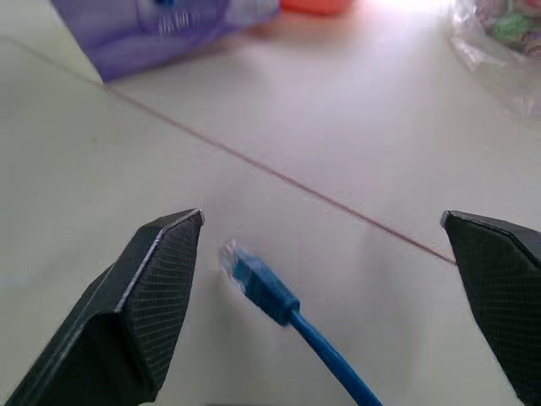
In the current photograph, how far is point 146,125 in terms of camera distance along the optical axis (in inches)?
6.95

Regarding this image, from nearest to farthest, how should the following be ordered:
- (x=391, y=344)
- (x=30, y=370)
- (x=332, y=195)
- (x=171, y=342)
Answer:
1. (x=30, y=370)
2. (x=171, y=342)
3. (x=391, y=344)
4. (x=332, y=195)

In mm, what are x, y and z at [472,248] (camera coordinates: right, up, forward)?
(54, -12, 86)

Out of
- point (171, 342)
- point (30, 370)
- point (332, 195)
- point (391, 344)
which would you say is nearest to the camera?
point (30, 370)

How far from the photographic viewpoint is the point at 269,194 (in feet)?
0.497

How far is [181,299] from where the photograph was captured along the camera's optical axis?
0.080 meters

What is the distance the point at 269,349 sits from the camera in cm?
10.4

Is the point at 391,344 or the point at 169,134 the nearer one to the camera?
the point at 391,344

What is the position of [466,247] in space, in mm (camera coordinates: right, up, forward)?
(54, -12, 89)

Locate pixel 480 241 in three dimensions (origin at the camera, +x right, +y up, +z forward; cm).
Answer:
(5.4, -1.0, 8.2)

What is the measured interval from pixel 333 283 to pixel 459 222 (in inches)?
1.92

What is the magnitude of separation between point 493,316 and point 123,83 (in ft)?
0.690

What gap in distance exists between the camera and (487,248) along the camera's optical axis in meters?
0.079

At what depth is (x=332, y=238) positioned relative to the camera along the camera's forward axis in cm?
13.9

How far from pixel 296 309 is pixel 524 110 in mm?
209

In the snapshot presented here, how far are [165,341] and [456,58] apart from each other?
27.7 centimetres

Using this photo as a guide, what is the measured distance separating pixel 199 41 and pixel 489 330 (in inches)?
8.66

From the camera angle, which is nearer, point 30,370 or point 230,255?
point 30,370

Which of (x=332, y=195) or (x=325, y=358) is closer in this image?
(x=325, y=358)

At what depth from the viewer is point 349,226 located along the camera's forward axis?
0.470ft

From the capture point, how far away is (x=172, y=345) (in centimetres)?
7.5

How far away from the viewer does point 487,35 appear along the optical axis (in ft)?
0.794

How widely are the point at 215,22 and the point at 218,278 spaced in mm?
177
